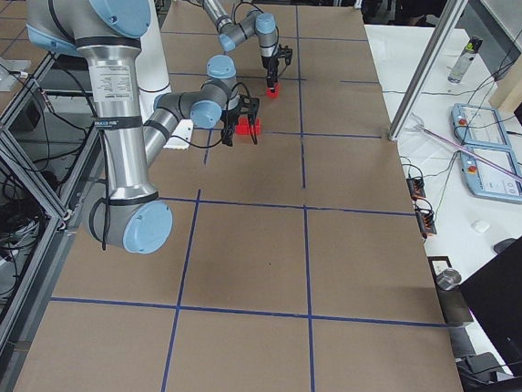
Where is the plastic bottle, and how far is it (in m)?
(472, 48), 1.723 m
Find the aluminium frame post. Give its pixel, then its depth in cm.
(449, 20), 103.0 cm
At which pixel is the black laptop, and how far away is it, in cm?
(499, 293), 85.7 cm
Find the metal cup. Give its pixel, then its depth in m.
(446, 278), 1.086 m
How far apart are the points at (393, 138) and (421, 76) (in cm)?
28.5
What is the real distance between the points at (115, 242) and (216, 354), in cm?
45.2
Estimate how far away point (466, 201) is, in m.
1.385
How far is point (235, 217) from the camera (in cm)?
121.6
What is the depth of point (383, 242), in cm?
115.1
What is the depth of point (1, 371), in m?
1.708
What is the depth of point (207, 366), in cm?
92.9
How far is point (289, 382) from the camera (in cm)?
90.7
